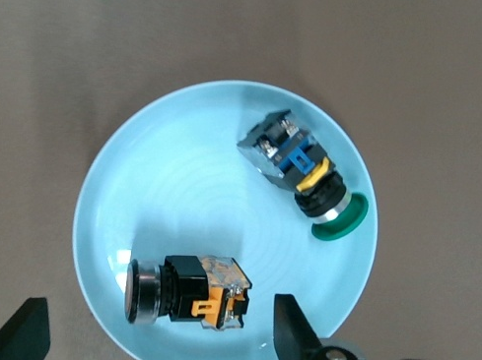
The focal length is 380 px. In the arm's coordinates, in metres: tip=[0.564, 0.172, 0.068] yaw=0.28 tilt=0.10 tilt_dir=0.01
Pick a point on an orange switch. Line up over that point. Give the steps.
Orange switch: at (190, 291)
Going straight down, the gripper lands at: (160, 262)
Gap right in the picture ≈ 0.016 m
Gap up in the picture ≈ -0.013 m
Picture right, in the arm's axes = (cos(yaw), sin(yaw)) = (cos(0.28), sin(0.28)) = (0.961, 0.276)
Picture up, in the arm's axes = (-sin(yaw), cos(yaw)) = (-0.276, 0.961)
Move = gap right * picture right + gap up * picture up = 0.016 * (0.961, 0.276) + (-0.013) * (-0.276, 0.961) = (0.019, -0.008) m
New position = tip + move = (0.564, 0.172) + (0.019, -0.008) = (0.583, 0.164) m
Length of the move = sqrt(0.019^2 + (-0.008)^2) = 0.021 m
Lined up before the move (within 0.02 m)? 0.021 >= 0.02, so no
